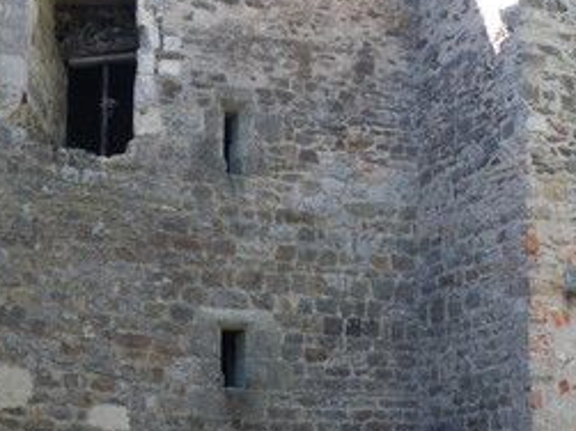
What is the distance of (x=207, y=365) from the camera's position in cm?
1058

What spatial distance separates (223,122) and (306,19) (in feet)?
4.03

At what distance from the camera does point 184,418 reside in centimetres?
1043

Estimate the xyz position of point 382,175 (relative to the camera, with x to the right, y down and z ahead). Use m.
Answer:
(0.81, -0.35, 11.42)

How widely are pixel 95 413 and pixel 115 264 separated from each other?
1163mm

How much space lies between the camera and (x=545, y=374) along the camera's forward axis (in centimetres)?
974

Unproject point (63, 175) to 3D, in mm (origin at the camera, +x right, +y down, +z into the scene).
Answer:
(-1729, -310, 10550)

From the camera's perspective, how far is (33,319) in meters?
10.2

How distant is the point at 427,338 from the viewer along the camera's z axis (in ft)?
36.2

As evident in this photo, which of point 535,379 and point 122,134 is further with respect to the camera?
point 122,134

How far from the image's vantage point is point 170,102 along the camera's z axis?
11.0 m

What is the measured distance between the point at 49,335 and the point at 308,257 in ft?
7.23

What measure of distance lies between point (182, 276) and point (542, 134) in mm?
3062

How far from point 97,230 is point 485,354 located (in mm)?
3166

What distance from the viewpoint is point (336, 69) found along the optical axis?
37.8ft

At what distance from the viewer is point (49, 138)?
36.3ft

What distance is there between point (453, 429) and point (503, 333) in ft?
3.31

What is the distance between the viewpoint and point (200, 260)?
10.8 m

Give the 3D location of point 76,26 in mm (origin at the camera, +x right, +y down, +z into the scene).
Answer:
(-1801, -1628, 11709)
